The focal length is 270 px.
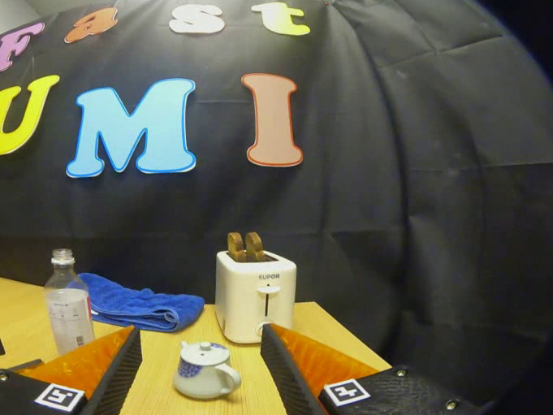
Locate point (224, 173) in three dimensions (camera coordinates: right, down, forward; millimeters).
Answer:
(-130, -99, 643)

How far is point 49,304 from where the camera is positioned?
0.196 meters

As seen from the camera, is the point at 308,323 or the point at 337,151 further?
the point at 337,151

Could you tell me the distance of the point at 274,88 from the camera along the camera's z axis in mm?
716

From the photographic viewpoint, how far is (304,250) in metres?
0.703

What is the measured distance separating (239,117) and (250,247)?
0.403 meters

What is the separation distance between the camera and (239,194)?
2.166 ft

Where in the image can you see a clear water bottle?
[68, 303]

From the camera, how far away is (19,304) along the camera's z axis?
338 millimetres

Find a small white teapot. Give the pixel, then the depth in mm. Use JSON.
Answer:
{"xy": [203, 370], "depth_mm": 234}

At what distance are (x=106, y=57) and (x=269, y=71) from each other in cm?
52.5

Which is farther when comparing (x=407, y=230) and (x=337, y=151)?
(x=337, y=151)

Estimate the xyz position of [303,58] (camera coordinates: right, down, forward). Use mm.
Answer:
(139, -580, 767)

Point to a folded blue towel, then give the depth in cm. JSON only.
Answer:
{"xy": [138, 308], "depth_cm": 44.8}

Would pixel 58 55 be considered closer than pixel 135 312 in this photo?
No

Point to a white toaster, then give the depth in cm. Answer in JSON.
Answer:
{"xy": [255, 295], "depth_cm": 40.1}

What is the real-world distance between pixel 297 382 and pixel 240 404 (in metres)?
0.255

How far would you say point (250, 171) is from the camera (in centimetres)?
67.3

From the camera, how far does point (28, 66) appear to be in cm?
45.6

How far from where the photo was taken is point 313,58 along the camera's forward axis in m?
0.779

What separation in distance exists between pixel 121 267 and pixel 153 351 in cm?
31.8
